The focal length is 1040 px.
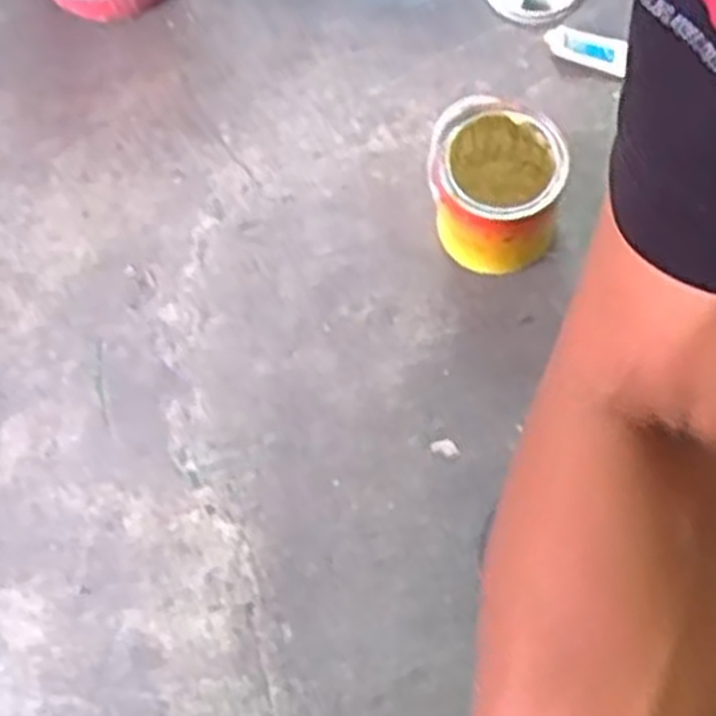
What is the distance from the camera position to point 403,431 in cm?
127.4

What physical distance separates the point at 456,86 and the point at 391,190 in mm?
180

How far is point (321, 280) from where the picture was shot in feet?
4.487

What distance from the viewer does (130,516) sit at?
127.9 centimetres

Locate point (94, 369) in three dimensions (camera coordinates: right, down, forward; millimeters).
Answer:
(-323, 15, 1332)

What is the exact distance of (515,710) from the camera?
0.280m

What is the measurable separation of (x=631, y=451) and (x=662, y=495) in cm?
1.5

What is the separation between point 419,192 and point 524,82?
24.7cm

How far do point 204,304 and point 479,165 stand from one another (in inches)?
15.57

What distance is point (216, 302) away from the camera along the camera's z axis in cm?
135.6

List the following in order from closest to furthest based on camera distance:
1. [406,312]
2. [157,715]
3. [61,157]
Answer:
[157,715] < [406,312] < [61,157]

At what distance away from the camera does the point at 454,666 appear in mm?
1196

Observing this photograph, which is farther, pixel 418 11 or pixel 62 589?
pixel 418 11

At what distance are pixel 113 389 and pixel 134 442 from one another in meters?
0.070

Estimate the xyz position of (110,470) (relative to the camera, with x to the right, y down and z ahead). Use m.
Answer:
(-0.297, 0.136, 1.295)

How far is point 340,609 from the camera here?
1.222 meters

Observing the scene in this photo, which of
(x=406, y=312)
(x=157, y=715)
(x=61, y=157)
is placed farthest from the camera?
(x=61, y=157)

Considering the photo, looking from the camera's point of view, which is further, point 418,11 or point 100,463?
point 418,11

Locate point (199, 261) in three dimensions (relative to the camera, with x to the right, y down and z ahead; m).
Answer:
(-0.202, -0.124, 1.378)

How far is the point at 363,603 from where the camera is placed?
4.013 feet

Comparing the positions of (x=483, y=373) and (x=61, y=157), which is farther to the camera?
(x=61, y=157)

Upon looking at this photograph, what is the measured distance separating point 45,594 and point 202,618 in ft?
0.592

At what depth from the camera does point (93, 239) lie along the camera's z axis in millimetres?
1413
